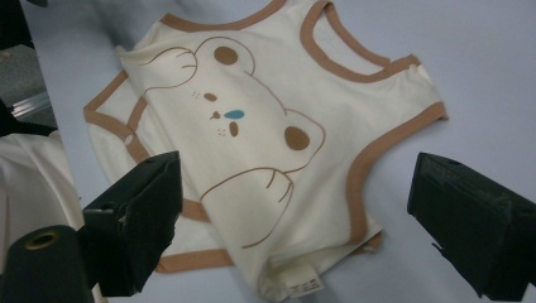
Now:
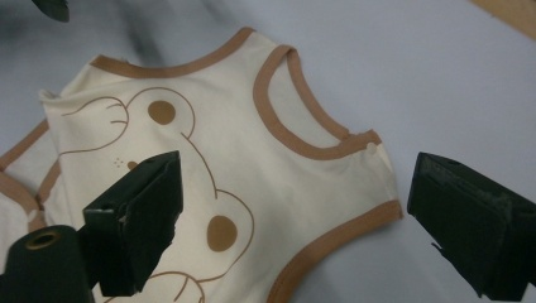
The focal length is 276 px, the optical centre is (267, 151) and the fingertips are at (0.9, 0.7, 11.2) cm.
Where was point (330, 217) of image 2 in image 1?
[386, 122]
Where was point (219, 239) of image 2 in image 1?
[295, 142]
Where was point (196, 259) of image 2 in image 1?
[280, 156]
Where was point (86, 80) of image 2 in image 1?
[157, 34]
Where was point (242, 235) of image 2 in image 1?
[314, 139]
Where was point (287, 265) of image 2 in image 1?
[357, 157]
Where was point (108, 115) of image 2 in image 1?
[178, 62]
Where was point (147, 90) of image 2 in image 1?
[210, 39]
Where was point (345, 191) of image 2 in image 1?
[396, 102]
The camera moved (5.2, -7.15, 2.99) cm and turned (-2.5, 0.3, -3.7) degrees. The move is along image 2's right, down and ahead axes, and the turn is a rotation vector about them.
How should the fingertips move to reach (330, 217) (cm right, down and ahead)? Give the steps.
Same point in image 1: (386, 122)
Lens distortion: small
Corrected for the turn = (386, 122) rotated by (2.5, -0.3, 3.7) degrees = (387, 118)
Shift in y = 118 − 217 = -99 px
Pixels from centre = 118 − 151 = -33 px
Depth = (focal length × move down − pixels from centre × move ahead) ÷ shift = (276 × (-7.15) − (-33) × 2.99) ÷ (-99) = (-1973.4 − (-98.67)) ÷ (-99) = -1874.73 ÷ (-99) = 18.9 cm
Right of the camera = (x − centre x) × depth ÷ focal length = (330 − 267) × 18.9 ÷ 276 = 4.3 cm
Down from the camera = (y − centre y) × depth ÷ focal length = (217 − 151) × 18.9 ÷ 276 = 4.5 cm
From the fingertips = (right, down, depth) − fingertips = (4.3, 4.5, 18.9) − (0.9, 0.7, 11.2) = (3.4, 3.8, 7.7) cm
Between the fingers? no
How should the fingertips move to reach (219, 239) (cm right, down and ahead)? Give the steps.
Same point in image 1: (295, 142)
Lens distortion: small
Corrected for the turn = (295, 142) rotated by (2.5, -0.3, 3.7) degrees = (295, 132)
Shift in y = 132 − 239 = -107 px
Pixels from centre = 132 − 151 = -19 px
Depth = (focal length × move down − pixels from centre × move ahead) ÷ shift = (276 × (-7.15) − (-19) × 2.99) ÷ (-107) = (-1973.4 − (-56.81)) ÷ (-107) = -1916.59 ÷ (-107) = 17.9 cm
Right of the camera = (x − centre x) × depth ÷ focal length = (219 − 267) × 17.9 ÷ 276 = -3.1 cm
Down from the camera = (y − centre y) × depth ÷ focal length = (239 − 151) × 17.9 ÷ 276 = 5.7 cm
From the fingertips = (right, down, depth) − fingertips = (-3.1, 5.7, 17.9) − (0.9, 0.7, 11.2) = (-4.0, 5.0, 6.7) cm
Between the fingers? no
